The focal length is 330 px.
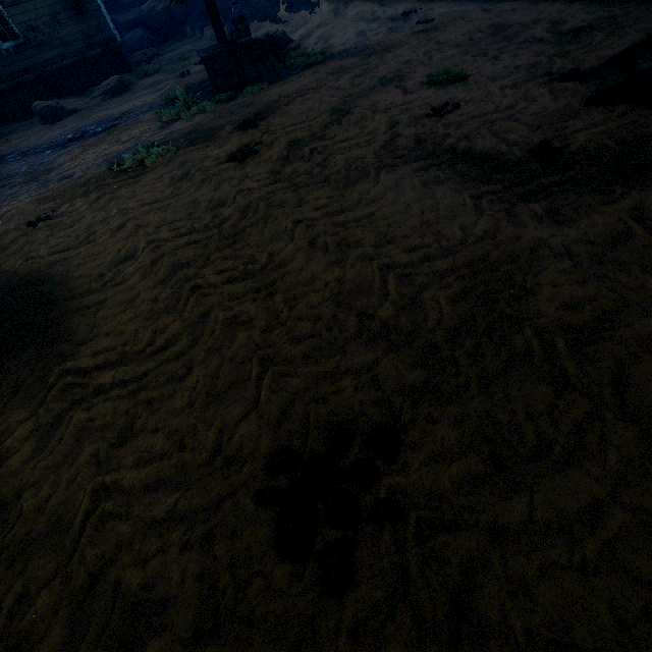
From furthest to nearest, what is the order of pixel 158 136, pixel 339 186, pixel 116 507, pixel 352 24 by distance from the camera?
pixel 352 24, pixel 158 136, pixel 339 186, pixel 116 507

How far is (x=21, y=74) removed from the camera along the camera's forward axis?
1196 centimetres

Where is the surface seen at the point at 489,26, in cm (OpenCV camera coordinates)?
(382, -698, 761)

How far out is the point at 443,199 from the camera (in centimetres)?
358

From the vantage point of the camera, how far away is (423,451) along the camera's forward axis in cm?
186

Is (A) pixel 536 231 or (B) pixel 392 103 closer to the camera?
(A) pixel 536 231

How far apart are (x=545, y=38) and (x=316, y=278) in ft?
23.9

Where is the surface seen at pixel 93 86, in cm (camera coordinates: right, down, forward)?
(-974, -1004, 1364)

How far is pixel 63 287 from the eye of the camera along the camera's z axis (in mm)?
3959

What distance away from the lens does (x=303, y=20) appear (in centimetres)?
1313

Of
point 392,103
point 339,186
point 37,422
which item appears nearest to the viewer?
point 37,422

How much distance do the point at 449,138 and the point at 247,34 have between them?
277 inches

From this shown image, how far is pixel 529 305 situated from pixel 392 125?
4.09m

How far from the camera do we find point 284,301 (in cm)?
305

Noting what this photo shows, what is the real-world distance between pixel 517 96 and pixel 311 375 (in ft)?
17.6

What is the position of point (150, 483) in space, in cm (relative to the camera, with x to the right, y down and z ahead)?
(-117, 105, 218)

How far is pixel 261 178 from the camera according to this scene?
189 inches

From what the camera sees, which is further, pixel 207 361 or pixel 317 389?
pixel 207 361

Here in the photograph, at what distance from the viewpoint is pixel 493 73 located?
5.60 meters

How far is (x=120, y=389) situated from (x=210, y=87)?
10.3 metres

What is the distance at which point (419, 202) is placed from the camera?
3631mm

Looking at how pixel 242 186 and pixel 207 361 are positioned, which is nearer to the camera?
pixel 207 361

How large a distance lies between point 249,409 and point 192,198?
3.80 m
